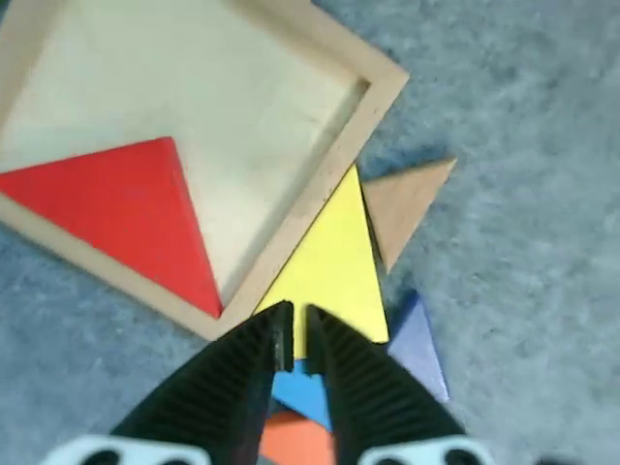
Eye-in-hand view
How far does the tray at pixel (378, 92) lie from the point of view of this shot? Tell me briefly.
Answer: Close to 0.148 m.
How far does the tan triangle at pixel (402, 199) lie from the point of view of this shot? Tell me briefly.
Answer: Close to 0.156 m.
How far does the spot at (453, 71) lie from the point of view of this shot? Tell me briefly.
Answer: Close to 0.154 m.
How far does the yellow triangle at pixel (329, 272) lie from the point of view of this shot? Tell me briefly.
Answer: Close to 0.162 m.
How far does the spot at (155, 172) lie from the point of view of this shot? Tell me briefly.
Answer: Close to 0.152 m.
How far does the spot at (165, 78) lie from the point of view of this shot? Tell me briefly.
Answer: Close to 0.153 m.
